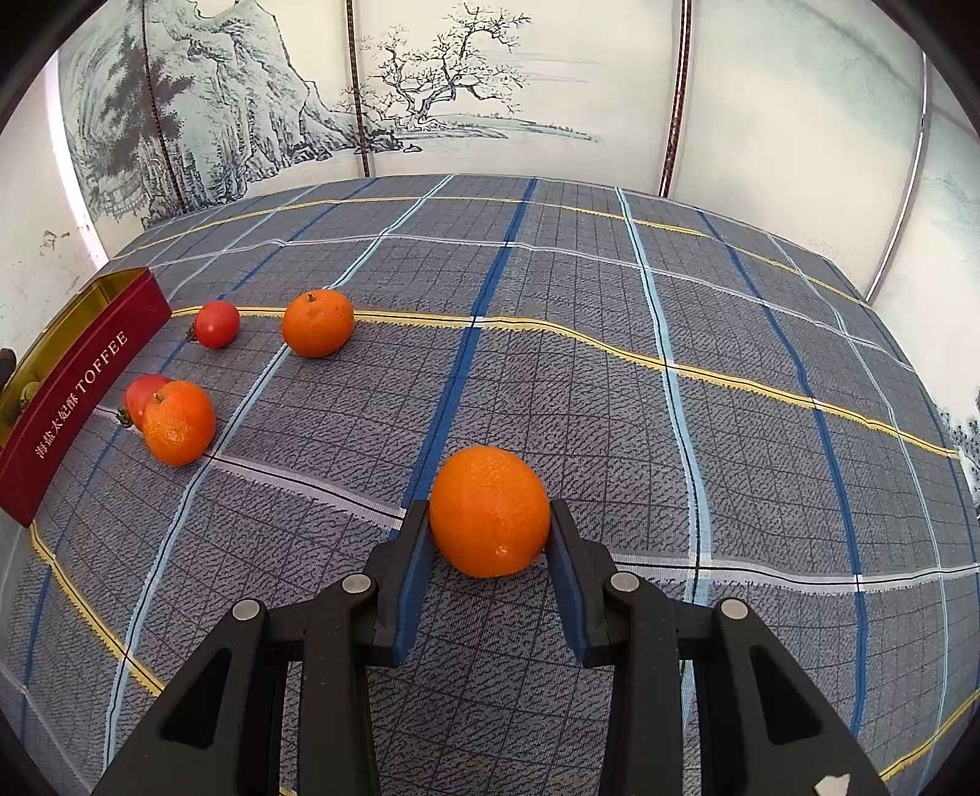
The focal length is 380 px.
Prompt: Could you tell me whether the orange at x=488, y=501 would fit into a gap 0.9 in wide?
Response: no

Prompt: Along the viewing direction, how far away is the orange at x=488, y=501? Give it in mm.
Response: It's 98 mm away.

